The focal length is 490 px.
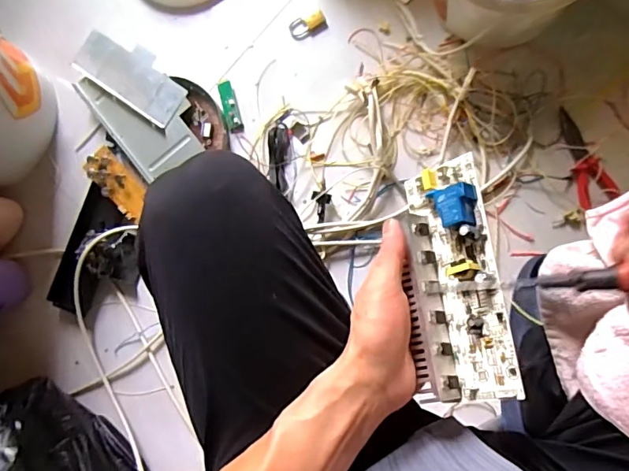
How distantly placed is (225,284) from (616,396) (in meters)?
0.30

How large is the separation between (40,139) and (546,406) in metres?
0.86

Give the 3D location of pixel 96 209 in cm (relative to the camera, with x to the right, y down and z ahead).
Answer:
(-36.6, -4.4, 81.7)

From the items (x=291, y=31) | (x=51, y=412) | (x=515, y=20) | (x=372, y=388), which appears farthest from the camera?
(x=291, y=31)

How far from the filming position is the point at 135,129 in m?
0.80

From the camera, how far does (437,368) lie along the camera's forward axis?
369mm

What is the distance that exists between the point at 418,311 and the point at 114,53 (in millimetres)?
689

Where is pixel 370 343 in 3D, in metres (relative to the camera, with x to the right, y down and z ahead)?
(0.040, 0.077, 0.348)

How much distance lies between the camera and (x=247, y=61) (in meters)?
0.80

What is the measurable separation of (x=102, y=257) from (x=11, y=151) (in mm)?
228

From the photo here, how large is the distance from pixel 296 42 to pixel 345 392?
2.042ft

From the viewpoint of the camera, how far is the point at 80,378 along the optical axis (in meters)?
0.81

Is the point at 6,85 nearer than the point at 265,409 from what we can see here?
No

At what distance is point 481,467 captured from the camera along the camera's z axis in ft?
1.17

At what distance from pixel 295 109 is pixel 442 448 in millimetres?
559

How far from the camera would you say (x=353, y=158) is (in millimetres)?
773

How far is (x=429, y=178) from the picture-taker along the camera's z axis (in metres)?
0.41

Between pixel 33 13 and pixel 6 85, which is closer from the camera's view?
pixel 6 85

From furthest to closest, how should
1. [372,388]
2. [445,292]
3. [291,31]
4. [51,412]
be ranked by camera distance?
[291,31]
[51,412]
[445,292]
[372,388]

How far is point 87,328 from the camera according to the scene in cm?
79.0

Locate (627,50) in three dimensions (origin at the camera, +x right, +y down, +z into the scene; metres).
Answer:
(0.467, -0.276, 0.726)

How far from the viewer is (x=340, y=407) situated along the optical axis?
346 millimetres

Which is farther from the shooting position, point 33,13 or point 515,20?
point 33,13
